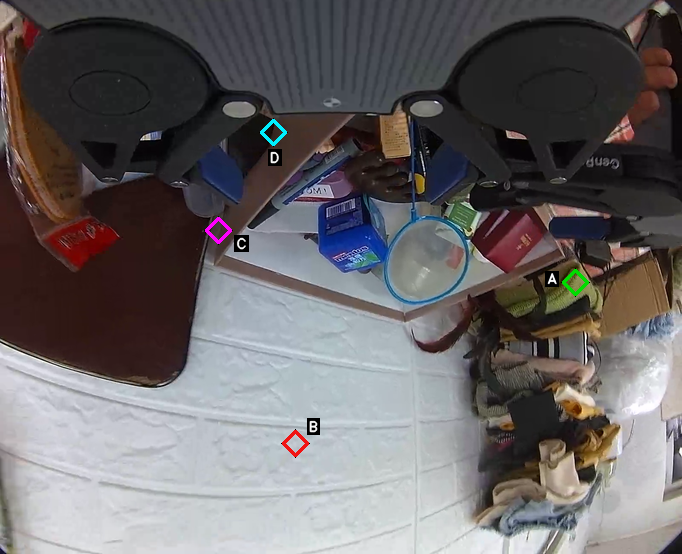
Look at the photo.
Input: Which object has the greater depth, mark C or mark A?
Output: mark A
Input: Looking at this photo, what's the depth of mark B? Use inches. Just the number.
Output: 11.7
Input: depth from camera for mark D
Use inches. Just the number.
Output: 10.8
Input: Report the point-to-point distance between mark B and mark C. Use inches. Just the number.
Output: 9.5
